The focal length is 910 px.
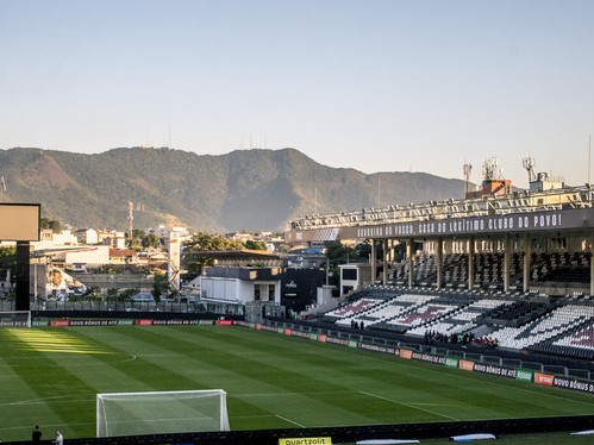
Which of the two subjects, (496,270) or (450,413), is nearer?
(450,413)

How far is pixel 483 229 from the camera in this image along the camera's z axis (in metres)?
66.2

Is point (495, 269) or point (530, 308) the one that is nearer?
point (530, 308)

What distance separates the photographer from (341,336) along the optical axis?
66574 mm

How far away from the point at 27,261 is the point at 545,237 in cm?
4135

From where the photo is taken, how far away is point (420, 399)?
3873 cm

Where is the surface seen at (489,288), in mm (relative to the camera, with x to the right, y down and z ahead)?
(15653, 5370, 73412)

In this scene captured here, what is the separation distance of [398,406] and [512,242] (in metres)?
40.4

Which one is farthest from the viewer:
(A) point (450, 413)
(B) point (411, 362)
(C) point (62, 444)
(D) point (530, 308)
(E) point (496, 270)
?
(E) point (496, 270)

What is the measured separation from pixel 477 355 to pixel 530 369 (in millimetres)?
6914

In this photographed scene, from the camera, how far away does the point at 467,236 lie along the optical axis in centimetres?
7545

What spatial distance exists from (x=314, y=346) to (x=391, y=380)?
702 inches

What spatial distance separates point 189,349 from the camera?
59442 millimetres

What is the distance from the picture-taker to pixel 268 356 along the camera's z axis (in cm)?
5555

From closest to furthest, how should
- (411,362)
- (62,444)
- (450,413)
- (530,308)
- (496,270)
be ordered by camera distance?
(62,444) < (450,413) < (411,362) < (530,308) < (496,270)

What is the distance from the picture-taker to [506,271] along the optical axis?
71.6 m

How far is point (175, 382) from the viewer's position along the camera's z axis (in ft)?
140

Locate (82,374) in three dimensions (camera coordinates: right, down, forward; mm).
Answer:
(-10745, 7621, 45483)

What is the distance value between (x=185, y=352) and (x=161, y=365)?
7567mm

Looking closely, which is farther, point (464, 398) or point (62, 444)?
point (464, 398)

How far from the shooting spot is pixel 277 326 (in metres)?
75.3

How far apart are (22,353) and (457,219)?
1323 inches

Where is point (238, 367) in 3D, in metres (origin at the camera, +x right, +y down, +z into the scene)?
(-3.20, 7.95, 49.70)
